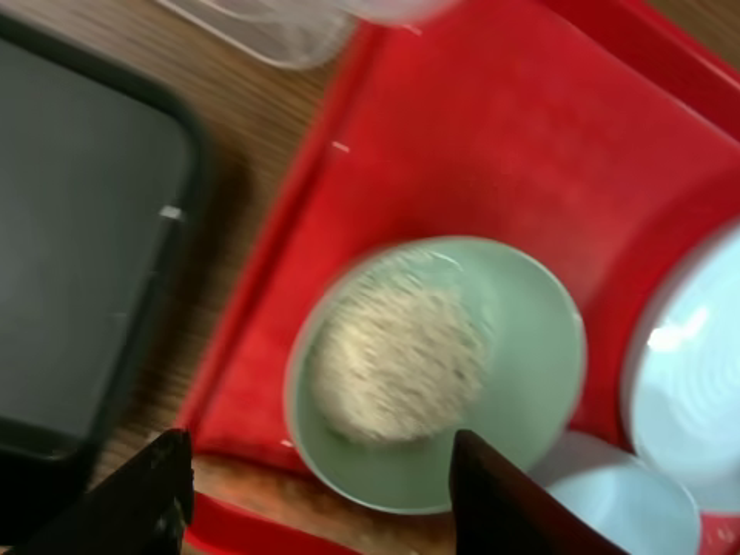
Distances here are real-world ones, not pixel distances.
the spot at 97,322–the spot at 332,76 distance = 14.1 centimeters
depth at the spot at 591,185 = 24.2 centimeters
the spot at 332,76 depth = 19.9 centimeters
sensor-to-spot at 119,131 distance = 18.2 centimeters
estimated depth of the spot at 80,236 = 19.0 centimeters
